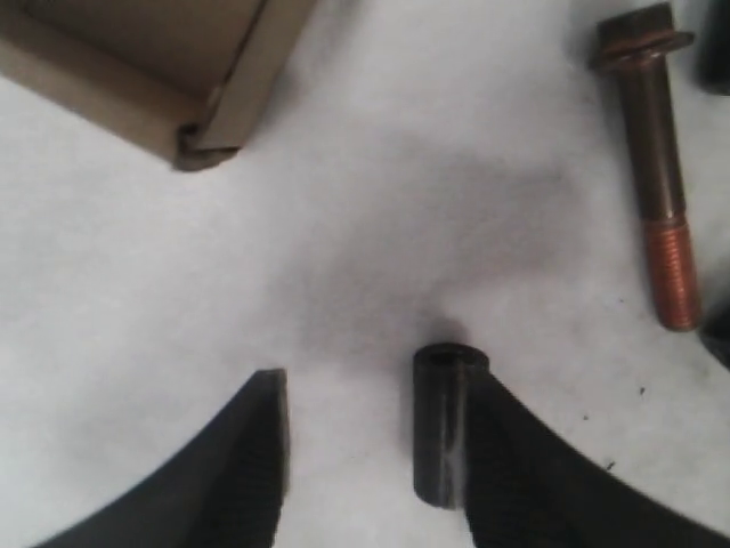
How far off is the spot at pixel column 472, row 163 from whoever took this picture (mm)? 145
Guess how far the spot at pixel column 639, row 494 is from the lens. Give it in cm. 7.2
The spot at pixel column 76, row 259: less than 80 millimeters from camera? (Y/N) N
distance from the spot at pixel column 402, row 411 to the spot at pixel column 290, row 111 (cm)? 8.6
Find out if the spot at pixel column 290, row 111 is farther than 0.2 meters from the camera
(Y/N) N
